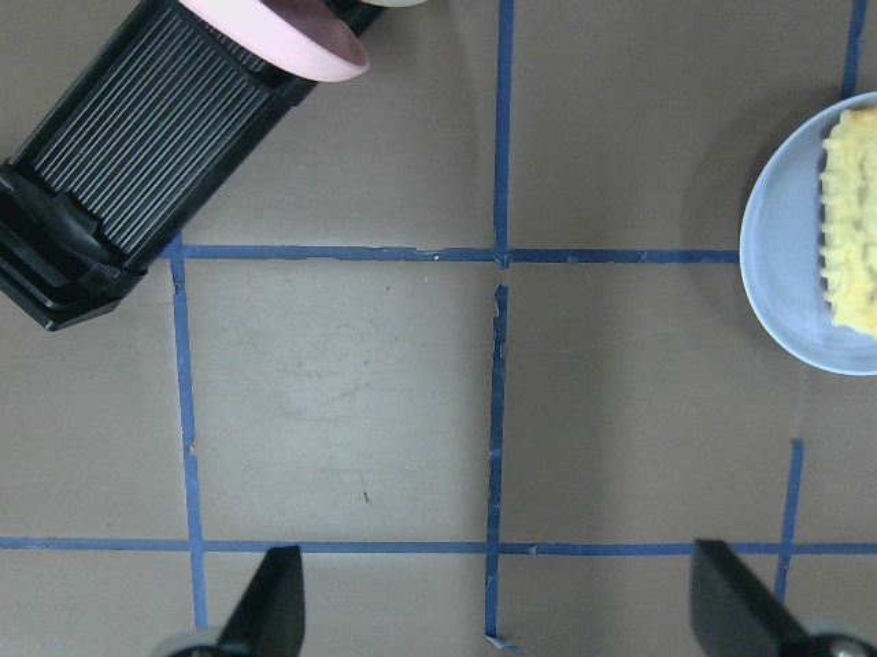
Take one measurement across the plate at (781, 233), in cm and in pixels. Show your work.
Actual size ~ 17.0 cm
Edges: (808, 121), (808, 363)
Apparent size = 363 - 121 = 242 px
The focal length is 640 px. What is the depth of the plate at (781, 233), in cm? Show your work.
Depth = focal length * actual size / apparent size = 640 * 17.0 / 242 = 45.0 cm
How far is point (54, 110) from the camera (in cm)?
42.5
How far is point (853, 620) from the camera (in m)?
0.533
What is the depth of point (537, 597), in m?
0.528
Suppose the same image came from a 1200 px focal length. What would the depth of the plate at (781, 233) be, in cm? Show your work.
Depth = focal length * actual size / apparent size = 1200 * 17.0 / 242 = 84.3 cm
